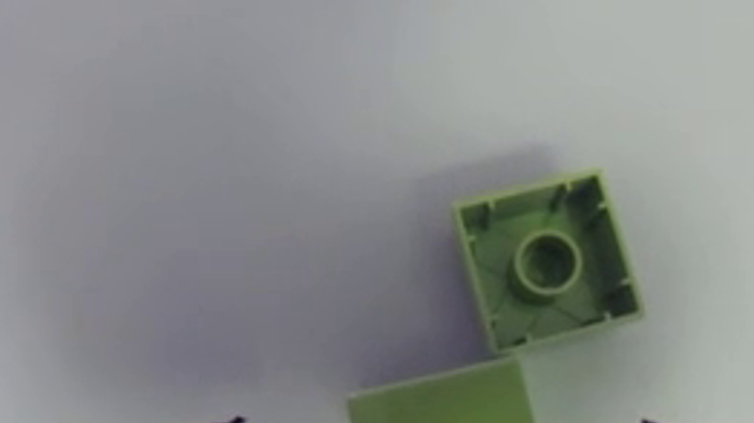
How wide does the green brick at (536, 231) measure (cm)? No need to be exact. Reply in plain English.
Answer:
3 cm wide.
